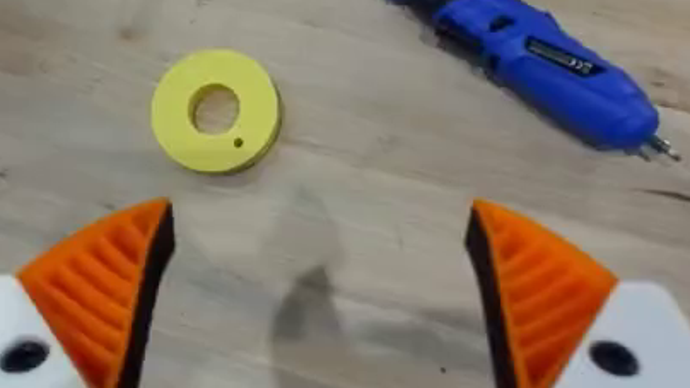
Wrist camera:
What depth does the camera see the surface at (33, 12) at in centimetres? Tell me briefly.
About 45.7cm.
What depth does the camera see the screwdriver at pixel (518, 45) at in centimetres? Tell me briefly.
About 40.6cm.
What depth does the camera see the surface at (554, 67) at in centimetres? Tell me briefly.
About 40.0cm.
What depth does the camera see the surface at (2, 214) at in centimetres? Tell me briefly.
About 43.1cm.
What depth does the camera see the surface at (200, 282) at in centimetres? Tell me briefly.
About 42.1cm.
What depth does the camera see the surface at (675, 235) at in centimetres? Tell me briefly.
About 42.4cm.
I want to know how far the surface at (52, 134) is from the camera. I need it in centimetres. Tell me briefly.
That's 44.1cm.
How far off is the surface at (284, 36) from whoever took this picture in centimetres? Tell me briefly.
Somewhere near 45.1cm.
